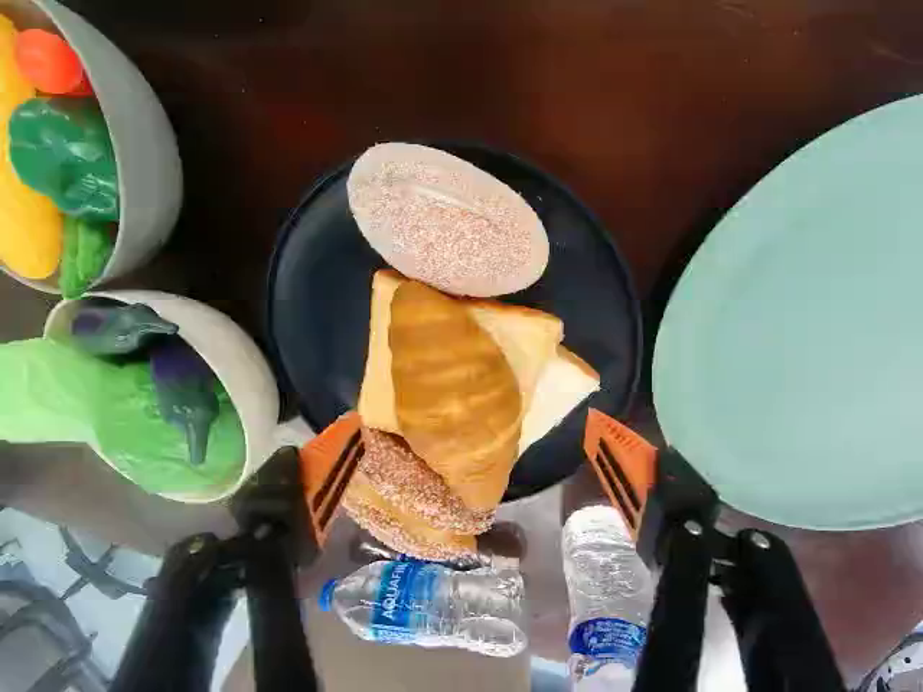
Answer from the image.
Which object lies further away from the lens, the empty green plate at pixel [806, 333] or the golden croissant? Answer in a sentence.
Of the empty green plate at pixel [806, 333] and the golden croissant, the more remote from the camera is the empty green plate.
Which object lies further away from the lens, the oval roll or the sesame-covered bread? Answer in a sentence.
Of the oval roll and the sesame-covered bread, the more remote from the camera is the sesame-covered bread.
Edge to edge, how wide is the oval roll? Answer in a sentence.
The real-world width of the oval roll is close to 5.8 cm.
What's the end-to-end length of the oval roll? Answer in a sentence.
Along its longest axis, the oval roll measures 10.9 cm.
